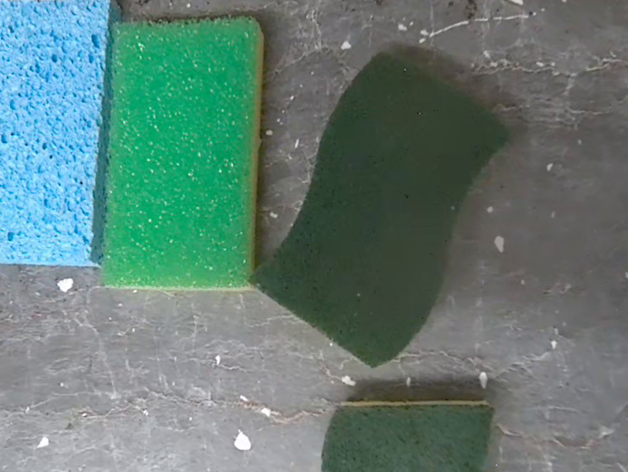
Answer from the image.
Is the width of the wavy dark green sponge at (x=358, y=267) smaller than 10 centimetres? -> Yes.
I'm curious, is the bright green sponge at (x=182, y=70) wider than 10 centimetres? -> No.
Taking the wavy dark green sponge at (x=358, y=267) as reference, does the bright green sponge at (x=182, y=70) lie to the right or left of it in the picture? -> Left.
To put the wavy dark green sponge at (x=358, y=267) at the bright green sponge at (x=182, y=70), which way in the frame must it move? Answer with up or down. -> Up.
